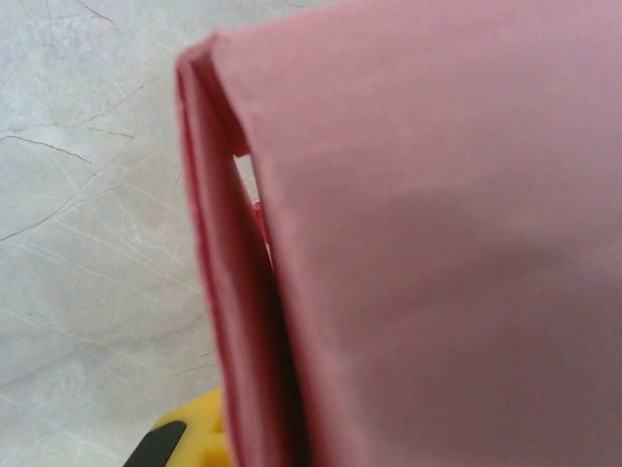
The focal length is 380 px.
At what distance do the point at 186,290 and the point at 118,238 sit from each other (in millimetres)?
29

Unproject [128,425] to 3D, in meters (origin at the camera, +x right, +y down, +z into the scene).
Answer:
(-0.057, 0.061, 0.121)

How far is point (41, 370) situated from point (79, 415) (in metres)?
0.019

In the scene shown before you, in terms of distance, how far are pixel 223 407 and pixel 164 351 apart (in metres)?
0.066

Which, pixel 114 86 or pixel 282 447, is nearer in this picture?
pixel 282 447

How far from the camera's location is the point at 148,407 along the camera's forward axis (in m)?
0.123

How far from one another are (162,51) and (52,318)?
4.01 inches

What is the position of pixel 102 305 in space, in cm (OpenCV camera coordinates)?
(-6.7, 2.3, 12.6)

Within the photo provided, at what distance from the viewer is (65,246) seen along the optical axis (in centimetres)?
12.7

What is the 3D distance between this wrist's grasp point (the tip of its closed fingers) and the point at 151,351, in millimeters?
61

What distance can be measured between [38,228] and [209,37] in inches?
3.59

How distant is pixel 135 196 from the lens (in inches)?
5.21

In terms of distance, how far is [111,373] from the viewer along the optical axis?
123 mm

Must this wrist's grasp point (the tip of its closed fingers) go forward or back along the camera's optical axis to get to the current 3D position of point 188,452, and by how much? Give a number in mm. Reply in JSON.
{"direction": "back", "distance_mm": 38}

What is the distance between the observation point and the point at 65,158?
0.132 metres

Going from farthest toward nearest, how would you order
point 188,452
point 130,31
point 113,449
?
point 130,31, point 113,449, point 188,452

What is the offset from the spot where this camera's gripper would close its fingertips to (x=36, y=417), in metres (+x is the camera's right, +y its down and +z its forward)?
(-0.085, 0.022, 0.026)

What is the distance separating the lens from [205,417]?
0.064 metres

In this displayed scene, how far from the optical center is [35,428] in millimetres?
118

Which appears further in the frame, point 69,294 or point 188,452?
point 69,294

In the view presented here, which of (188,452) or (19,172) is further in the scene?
(19,172)

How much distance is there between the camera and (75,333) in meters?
0.124

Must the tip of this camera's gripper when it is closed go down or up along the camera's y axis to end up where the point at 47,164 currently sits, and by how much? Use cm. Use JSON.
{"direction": "up", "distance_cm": 5.9}

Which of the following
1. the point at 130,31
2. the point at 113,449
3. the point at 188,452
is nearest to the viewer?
the point at 188,452

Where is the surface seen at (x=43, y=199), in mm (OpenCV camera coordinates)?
(-90, -12, 129)

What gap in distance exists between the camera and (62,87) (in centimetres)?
13.6
